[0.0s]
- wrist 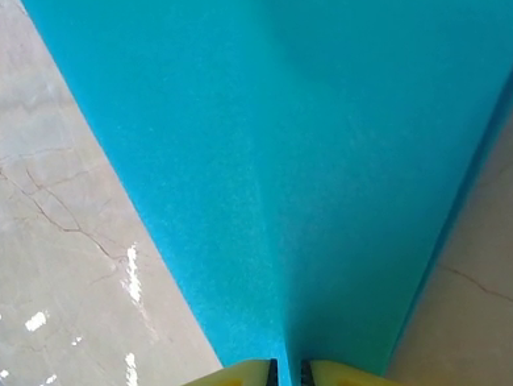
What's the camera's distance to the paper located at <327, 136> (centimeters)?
7.3 centimetres.
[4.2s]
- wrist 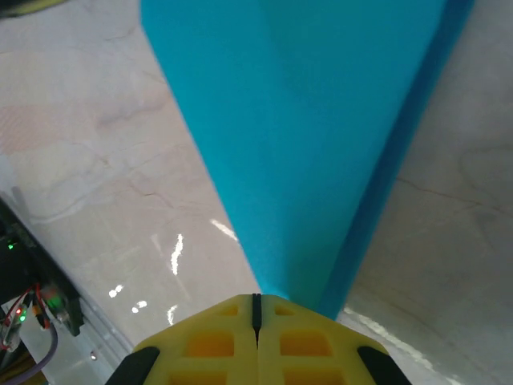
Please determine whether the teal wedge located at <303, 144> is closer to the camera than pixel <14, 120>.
Yes.
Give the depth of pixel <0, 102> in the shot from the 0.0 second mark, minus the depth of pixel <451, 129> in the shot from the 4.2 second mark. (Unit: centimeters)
8.1 centimetres.
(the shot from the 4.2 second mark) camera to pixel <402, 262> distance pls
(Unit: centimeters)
7.7 centimetres.
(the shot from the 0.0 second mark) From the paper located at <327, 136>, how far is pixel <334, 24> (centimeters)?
1.5 centimetres.
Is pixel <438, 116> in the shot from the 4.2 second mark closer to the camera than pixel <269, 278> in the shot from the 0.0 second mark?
Yes.
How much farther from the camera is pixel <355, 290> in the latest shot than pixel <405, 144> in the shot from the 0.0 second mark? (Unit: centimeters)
2.2 centimetres.
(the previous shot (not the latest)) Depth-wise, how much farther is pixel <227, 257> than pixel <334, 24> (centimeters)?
3.1 centimetres.
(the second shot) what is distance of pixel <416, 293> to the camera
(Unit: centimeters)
7.8 centimetres.
